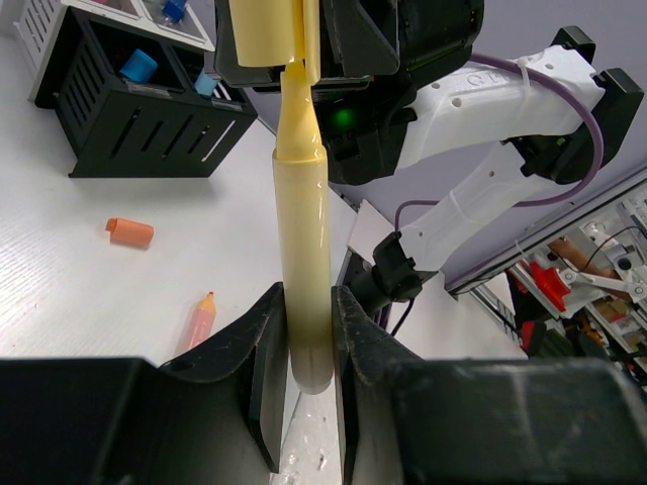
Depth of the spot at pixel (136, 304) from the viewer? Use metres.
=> 0.392 meters
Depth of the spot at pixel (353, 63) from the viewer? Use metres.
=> 0.129 meters
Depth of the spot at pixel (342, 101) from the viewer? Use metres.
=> 0.271 meters
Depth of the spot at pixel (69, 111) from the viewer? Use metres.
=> 0.417 meters
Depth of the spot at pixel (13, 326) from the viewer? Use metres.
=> 0.311 meters
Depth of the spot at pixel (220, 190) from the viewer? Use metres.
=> 0.574 meters
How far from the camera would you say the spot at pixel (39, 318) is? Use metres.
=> 0.327 meters
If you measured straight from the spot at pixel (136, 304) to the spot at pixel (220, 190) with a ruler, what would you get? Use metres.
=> 0.232 meters
